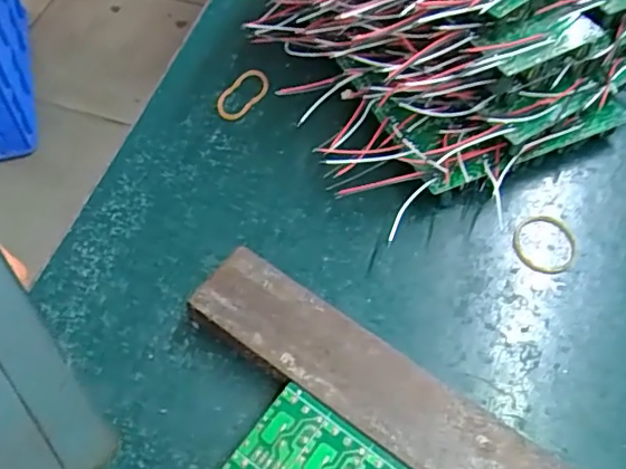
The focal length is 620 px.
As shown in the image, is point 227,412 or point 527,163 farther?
point 527,163

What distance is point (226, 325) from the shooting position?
24.9 centimetres

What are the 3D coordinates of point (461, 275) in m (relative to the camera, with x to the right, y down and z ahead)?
(0.066, 0.018, 0.280)

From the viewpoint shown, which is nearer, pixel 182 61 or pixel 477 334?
pixel 477 334

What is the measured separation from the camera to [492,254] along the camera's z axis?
0.286 meters

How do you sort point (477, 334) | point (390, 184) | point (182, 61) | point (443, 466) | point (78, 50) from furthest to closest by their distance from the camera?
point (78, 50), point (182, 61), point (390, 184), point (477, 334), point (443, 466)

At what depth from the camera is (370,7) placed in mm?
306

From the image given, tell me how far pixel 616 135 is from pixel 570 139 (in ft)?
0.117

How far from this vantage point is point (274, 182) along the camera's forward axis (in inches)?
12.09

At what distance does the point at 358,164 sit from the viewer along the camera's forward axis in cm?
29.8

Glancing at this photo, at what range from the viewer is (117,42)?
1.417m

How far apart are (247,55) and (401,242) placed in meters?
0.144

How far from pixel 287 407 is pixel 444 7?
0.609 ft

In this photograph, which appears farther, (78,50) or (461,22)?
(78,50)

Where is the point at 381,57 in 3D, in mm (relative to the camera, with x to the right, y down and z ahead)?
(34, -89, 313)

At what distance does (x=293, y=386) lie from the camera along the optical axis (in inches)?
9.25

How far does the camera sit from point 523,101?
29.4cm

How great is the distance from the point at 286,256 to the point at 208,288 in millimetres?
45

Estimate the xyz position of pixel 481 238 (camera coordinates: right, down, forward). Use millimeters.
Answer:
(78, 2, 291)

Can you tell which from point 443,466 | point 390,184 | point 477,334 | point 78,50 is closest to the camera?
point 443,466

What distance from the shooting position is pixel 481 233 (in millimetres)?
292

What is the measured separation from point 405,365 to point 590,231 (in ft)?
0.395

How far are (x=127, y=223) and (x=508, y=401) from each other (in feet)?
0.604
